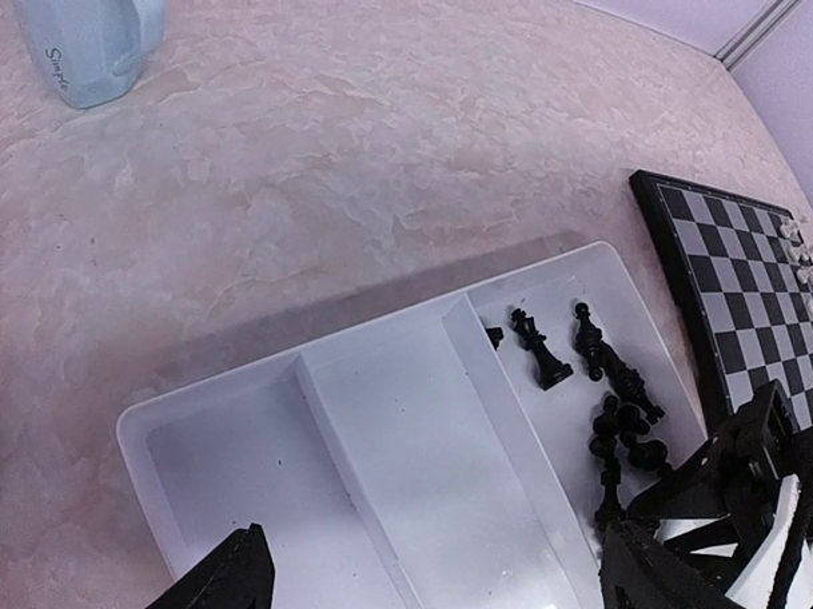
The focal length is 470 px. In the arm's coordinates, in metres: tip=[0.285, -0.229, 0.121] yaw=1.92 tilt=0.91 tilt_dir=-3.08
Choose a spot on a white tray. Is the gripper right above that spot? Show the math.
White tray: pixel (398, 454)
Spot straight below the gripper: (347, 533)
Offset right in the image ~ 0.023 m
Offset up in the image ~ 0.037 m
Image right, in the arm's axes = (cos(yaw), sin(yaw)) = (cos(1.92), sin(1.92)) = (-0.342, 0.940)
Image up, in the arm's axes = (-sin(yaw), cos(yaw)) = (-0.940, -0.342)
Move = offset right * image right + offset up * image up = 0.023 * (-0.342, 0.940) + 0.037 * (-0.940, -0.342) = (-0.043, 0.009) m
Goal = tip + move = (0.285, -0.229) + (-0.043, 0.009) = (0.242, -0.220) m
Length of the move = sqrt((-0.043)**2 + 0.009**2) = 0.044 m
Lined up (within 0.02 m)? 0.044 >= 0.02, so no
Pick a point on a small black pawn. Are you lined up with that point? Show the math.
Small black pawn: pixel (553, 370)
Spot straight below the gripper: (347, 533)
Offset right in the image ~ 0.104 m
Offset up in the image ~ 0.080 m
Image right, in the arm's axes = (cos(yaw), sin(yaw)) = (cos(1.92), sin(1.92)) = (-0.342, 0.940)
Image up, in the arm's axes = (-sin(yaw), cos(yaw)) = (-0.940, -0.342)
Move = offset right * image right + offset up * image up = 0.104 * (-0.342, 0.940) + 0.080 * (-0.940, -0.342) = (-0.111, 0.070) m
Goal = tip + move = (0.285, -0.229) + (-0.111, 0.070) = (0.174, -0.159) m
Length of the move = sqrt((-0.111)**2 + 0.070**2) = 0.131 m
Lined up (within 0.02 m)? 0.131 >= 0.02, so no
